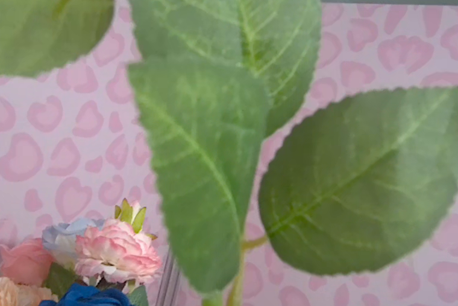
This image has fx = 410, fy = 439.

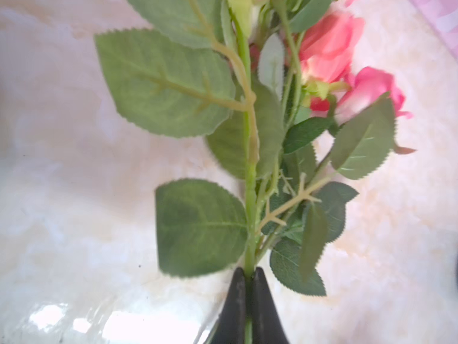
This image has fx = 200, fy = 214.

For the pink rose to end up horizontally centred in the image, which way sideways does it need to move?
Left.
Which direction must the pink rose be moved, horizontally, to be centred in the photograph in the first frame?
Right.
